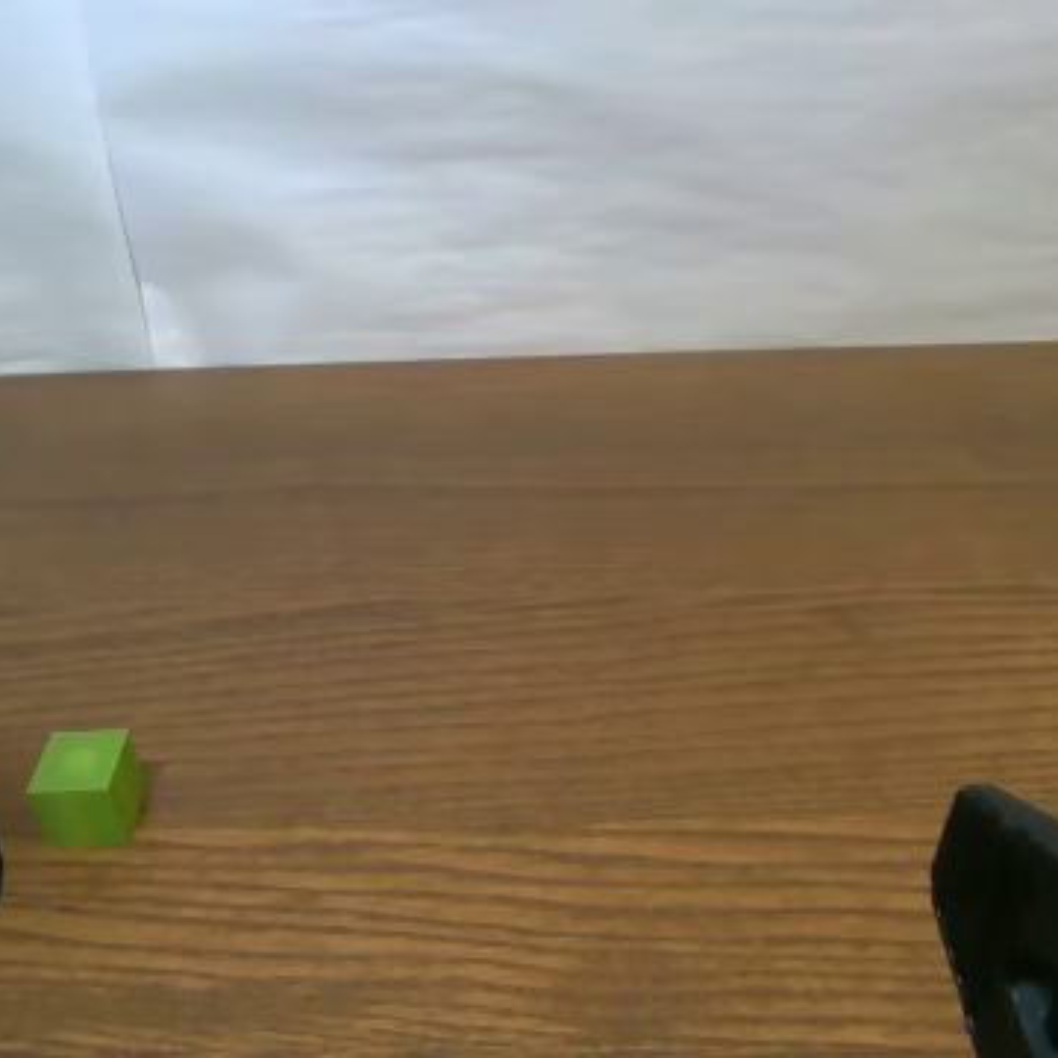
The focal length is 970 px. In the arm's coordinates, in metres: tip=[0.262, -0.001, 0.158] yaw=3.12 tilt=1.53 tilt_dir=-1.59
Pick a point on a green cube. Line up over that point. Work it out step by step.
Green cube: at (89, 777)
Spot straight below the gripper: below the image
Error right in the image: about -0.130 m
Error up in the image: about 0.154 m
Image right, in the arm's axes = (cos(yaw), sin(yaw)) = (cos(3.12), sin(3.12)) = (-1.000, 0.022)
Image up, in the arm's axes = (-sin(yaw), cos(yaw)) = (-0.022, -1.000)
Move = error right * image right + error up * image up = -0.130 * (-1.000, 0.022) + 0.154 * (-0.022, -1.000) = (0.127, -0.157) m
Target = tip + move = (0.262, -0.001) + (0.127, -0.157) = (0.389, -0.158) m
Distance to move = sqrt(0.127^2 + (-0.157)^2) = 0.202 m
Lined up already (within 0.02 m)? 0.202 >= 0.02, so no
